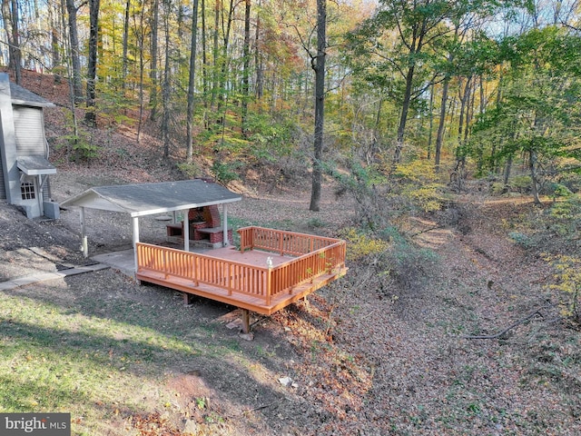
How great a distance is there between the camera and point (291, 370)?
258 inches

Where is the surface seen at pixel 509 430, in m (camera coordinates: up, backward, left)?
(-3.54, -5.77, -3.66)

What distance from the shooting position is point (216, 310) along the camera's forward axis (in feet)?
25.8

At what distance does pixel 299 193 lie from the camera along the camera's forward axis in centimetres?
2388

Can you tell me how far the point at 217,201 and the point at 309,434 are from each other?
6.81m

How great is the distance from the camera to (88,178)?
16.4 metres

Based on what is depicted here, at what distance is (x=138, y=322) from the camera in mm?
6820

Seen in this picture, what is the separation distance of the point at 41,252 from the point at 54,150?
1107 cm

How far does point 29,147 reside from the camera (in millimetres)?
11852

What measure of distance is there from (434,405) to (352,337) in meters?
2.29

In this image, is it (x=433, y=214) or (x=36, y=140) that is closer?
(x=36, y=140)

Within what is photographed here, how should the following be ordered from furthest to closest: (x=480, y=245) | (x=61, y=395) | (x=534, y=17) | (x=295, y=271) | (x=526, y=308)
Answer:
(x=534, y=17), (x=480, y=245), (x=526, y=308), (x=295, y=271), (x=61, y=395)

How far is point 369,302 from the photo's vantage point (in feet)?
33.8

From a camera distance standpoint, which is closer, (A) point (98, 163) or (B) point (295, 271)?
(B) point (295, 271)

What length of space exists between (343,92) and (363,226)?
60.0 ft

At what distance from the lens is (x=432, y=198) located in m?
16.3

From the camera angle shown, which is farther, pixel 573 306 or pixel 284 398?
pixel 573 306

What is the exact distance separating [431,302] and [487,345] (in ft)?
8.02

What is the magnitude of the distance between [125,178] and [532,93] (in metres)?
19.8

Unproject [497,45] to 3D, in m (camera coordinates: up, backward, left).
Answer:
(7.07, -14.19, -8.52)

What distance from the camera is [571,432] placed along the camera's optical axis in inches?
217

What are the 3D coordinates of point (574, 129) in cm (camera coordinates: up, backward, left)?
(360, -1404, -1153)

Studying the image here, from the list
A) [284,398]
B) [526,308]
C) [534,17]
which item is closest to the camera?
[284,398]
